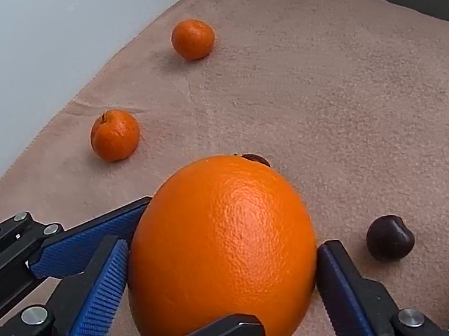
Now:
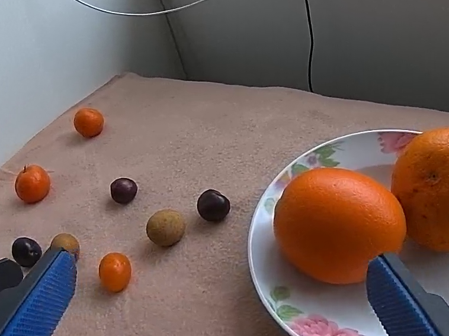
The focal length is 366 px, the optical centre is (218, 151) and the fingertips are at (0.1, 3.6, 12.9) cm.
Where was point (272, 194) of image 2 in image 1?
out of view
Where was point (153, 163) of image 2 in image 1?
[294, 126]
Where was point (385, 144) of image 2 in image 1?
out of view
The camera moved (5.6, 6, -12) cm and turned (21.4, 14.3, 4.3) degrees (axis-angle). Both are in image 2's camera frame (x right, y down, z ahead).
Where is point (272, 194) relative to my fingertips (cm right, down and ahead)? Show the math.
Same point in image 1: out of view, so can't triangulate
Depth ~ 24.3 cm
Right of the camera = (x - centre x) * depth / focal length = (272 - 218) * 24.3 / 366 = 3.6 cm
Down from the camera = (y - centre y) * depth / focal length = (194 - 151) * 24.3 / 366 = 2.9 cm
From the fingertips = (right, down, depth) - fingertips = (3.6, 2.9, 24.3) - (0.1, 3.6, 12.9) = (3.5, -0.7, 11.4) cm
Between the fingers? no
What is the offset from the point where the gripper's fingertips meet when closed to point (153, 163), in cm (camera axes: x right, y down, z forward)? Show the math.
Same point in image 1: (294, 126)
Lens distortion: small
With the camera's turn undone = (294, 126) rotated by (-21.4, -14.3, -4.3) degrees = (205, 264)
Shift in y = 264 - 163 = 101 px
Pixels from centre = 264 - 151 = 113 px
Depth = (focal length * move down - pixels from centre * move ahead) / shift = (366 * 6 - 113 * (-12)) / 101 = (2196 - (-1356)) / 101 = 3552 / 101 = 35.2 cm
Right of the camera = (x - centre x) * depth / focal length = (153 - 218) * 35.2 / 366 = -6.3 cm
Down from the camera = (y - centre y) * depth / focal length = (163 - 151) * 35.2 / 366 = 1.2 cm
From the fingertips = (right, down, depth) - fingertips = (-6.3, 1.2, 35.2) - (0.1, 3.6, 12.9) = (-6.4, -2.4, 22.3) cm
Between the fingers? no
